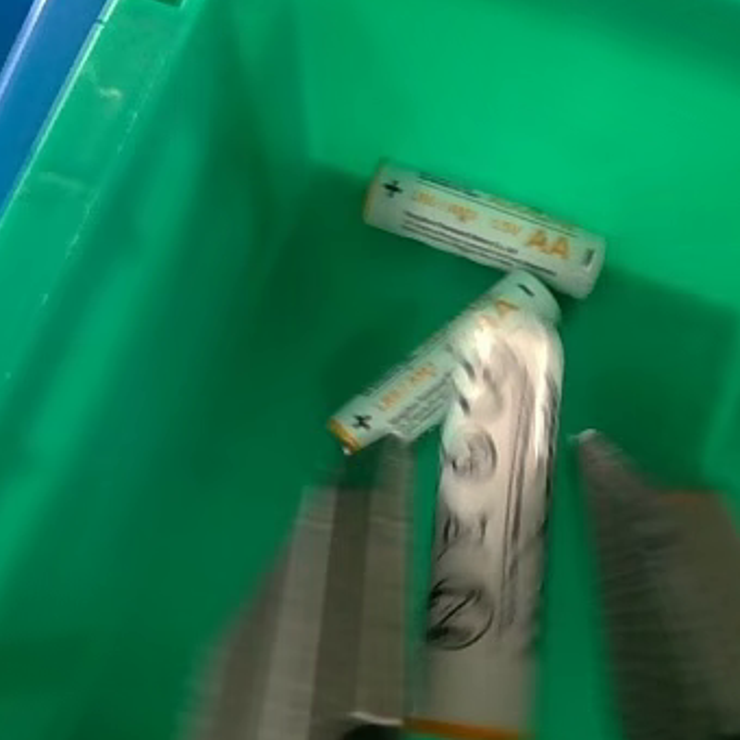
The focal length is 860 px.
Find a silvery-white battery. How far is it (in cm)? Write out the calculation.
Pixel: (414, 203)
Opposite edges: (371, 189), (599, 268)
Size in the image = sqrt((599 - 371)^2 + (268 - 189)^2) = 241 px
Physical size ≈ 5.1 cm
Distance = focal length * physical size / size in the image = 860 * 5.1 / 241 = 18.2 cm
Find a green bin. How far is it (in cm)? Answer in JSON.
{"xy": [623, 7], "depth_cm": 11.5}
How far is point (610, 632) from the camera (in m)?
0.083
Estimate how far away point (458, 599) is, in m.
0.096
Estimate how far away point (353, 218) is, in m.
0.195
